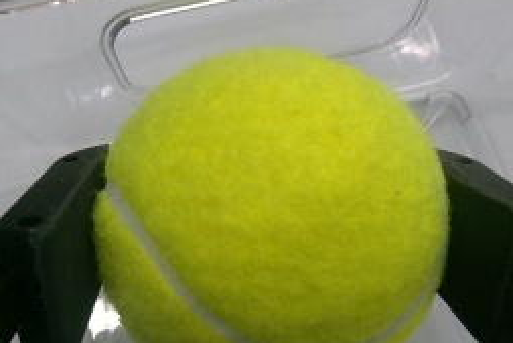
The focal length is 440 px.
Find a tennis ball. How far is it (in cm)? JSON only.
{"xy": [270, 212], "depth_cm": 7.2}
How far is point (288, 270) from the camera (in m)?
0.07
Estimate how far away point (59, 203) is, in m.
0.08
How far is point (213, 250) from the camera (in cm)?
7.4
